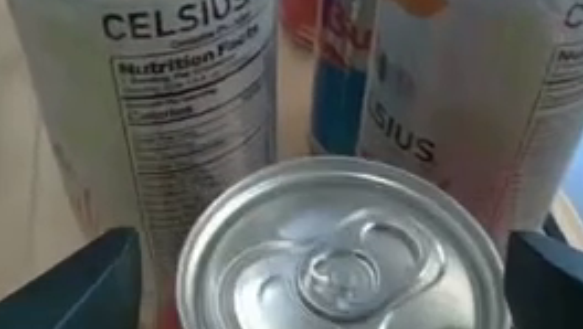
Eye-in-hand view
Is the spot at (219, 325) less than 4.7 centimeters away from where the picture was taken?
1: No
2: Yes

1

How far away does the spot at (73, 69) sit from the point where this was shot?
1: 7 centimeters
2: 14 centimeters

2

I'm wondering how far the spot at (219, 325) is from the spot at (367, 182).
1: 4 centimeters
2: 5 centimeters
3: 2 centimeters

1

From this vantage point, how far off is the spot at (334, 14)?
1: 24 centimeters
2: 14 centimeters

1

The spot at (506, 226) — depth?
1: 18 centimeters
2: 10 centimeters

1

